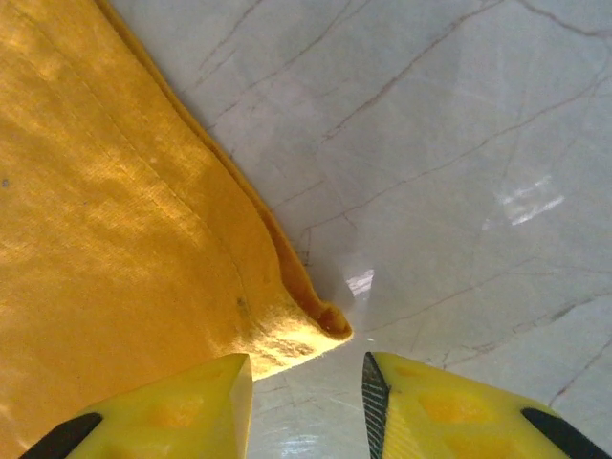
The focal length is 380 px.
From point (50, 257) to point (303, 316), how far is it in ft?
0.233

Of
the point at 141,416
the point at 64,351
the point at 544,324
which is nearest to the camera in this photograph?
the point at 141,416

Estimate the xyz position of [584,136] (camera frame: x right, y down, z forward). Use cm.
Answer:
(5.1, -1.7, 6.8)

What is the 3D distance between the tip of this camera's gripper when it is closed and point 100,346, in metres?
0.065

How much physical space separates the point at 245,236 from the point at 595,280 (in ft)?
0.252

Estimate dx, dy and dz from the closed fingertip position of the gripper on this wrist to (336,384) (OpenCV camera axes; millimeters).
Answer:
(8, 9, 14)

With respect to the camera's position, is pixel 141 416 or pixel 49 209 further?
pixel 49 209

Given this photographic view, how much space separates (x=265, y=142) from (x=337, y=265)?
0.107 feet

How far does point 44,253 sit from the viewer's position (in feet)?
0.329

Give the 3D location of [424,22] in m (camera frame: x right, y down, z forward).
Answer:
(0.021, -0.036, 0.064)

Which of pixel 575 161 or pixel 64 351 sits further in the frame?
pixel 64 351

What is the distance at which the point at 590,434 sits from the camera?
0.326 feet

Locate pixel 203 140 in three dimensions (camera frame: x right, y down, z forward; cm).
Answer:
(-2.1, -1.9, 7.9)

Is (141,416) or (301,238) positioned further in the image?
(301,238)

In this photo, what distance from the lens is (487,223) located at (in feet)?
0.256

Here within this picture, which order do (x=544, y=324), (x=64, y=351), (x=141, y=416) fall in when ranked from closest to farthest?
1. (x=141, y=416)
2. (x=544, y=324)
3. (x=64, y=351)

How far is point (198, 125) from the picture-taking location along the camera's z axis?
7.9 centimetres

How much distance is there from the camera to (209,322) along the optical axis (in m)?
0.099

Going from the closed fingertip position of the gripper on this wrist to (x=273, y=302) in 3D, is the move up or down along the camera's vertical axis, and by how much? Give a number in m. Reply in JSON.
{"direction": "up", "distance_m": 0.018}

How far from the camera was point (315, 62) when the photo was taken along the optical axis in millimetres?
70

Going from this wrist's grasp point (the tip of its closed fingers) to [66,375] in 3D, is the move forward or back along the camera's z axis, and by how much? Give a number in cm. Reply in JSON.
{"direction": "forward", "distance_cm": 2.9}

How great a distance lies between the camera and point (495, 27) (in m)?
0.063

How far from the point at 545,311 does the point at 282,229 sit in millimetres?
63

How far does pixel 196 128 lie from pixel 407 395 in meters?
0.067

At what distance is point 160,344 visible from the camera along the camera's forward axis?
0.352ft

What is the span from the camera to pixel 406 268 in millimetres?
86

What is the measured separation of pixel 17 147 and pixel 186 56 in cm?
4.8
